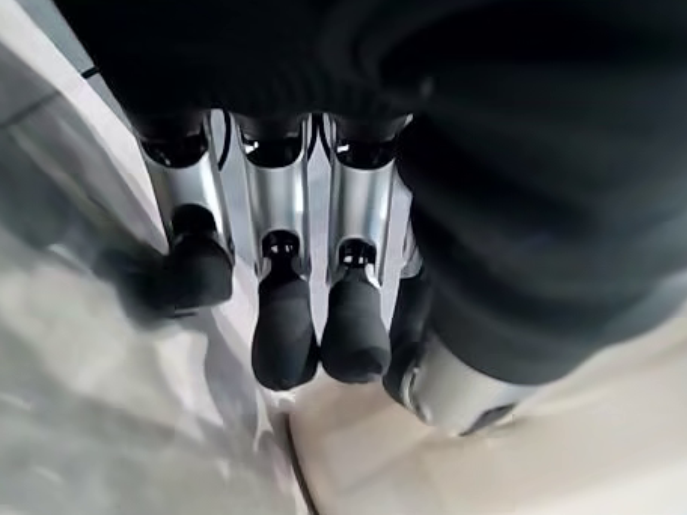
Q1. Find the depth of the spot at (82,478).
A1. 6.2 cm.

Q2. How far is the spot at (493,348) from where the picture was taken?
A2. 8.4 cm.

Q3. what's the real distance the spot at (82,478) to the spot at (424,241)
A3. 6.2 cm.

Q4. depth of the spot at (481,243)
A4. 6.7 cm.

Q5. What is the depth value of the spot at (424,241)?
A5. 8.0 cm.

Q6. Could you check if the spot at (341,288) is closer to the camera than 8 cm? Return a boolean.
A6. False

